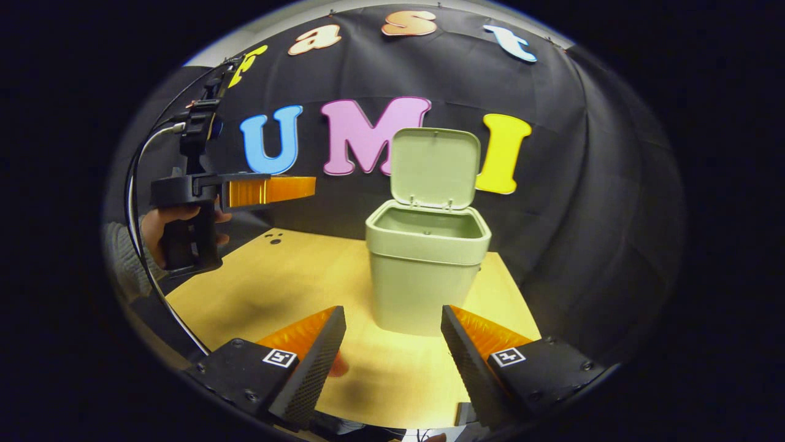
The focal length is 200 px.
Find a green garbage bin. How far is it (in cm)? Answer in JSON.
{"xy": [440, 271], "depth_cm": 29.3}
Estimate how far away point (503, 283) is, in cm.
54.6
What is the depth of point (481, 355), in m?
0.070
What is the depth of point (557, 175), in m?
0.482
